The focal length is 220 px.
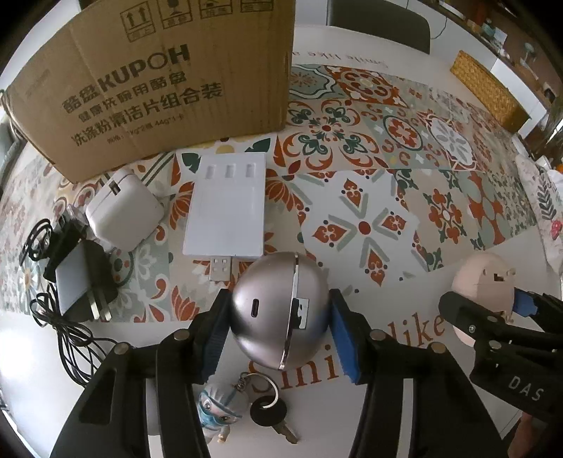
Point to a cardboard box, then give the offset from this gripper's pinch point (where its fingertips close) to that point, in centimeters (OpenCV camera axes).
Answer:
(158,81), offset (-7.5, -13.3, -3.8)

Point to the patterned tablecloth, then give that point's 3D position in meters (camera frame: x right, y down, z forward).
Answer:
(387, 159), at (0.098, -0.073, 0.169)

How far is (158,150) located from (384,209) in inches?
7.52

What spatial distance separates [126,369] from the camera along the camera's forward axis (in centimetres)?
5.0

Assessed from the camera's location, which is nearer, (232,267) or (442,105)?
(232,267)

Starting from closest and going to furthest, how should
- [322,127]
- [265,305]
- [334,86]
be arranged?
[265,305], [322,127], [334,86]

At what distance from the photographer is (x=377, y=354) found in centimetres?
6.4

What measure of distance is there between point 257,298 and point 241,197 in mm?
64

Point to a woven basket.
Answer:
[489,92]

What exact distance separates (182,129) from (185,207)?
0.062 m

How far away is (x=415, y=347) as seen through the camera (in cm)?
6.6

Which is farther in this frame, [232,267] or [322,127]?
[322,127]

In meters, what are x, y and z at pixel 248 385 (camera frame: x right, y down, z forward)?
(-0.018, 0.088, 0.109)

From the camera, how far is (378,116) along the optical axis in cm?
19.0

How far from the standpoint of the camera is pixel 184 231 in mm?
140

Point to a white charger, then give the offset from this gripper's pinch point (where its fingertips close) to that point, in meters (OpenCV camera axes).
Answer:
(123, 211), offset (-0.092, -0.051, -0.027)

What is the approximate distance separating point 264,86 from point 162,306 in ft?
0.528

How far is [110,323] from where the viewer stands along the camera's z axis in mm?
114

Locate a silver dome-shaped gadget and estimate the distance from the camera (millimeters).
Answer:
[274, 307], 96 millimeters

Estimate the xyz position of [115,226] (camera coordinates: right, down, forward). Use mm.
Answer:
(-100, -8, 104)

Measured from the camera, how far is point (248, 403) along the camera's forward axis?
3.72 inches

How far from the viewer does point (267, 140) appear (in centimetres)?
16.9

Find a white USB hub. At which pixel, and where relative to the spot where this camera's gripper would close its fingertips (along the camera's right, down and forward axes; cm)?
(229,208), offset (-3.0, -5.4, -0.3)
